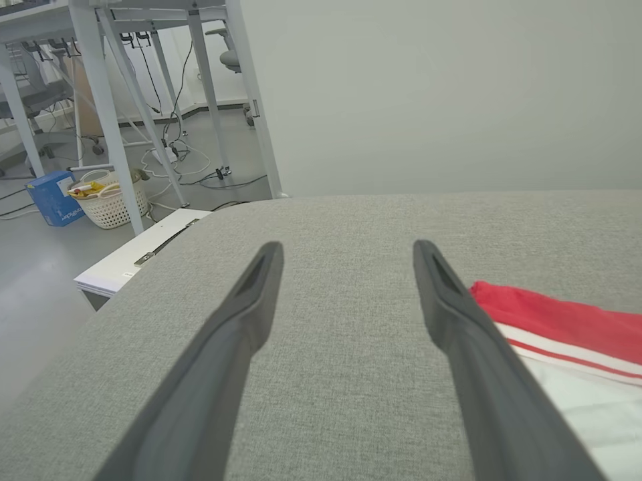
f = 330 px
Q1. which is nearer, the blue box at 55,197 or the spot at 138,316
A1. the spot at 138,316

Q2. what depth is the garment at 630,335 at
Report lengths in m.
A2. 0.191 m

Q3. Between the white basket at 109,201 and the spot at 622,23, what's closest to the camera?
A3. the spot at 622,23

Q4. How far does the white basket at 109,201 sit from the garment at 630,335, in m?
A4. 1.503 m

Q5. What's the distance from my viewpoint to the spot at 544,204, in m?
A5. 0.359 m

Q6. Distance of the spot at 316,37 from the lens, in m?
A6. 0.559 m

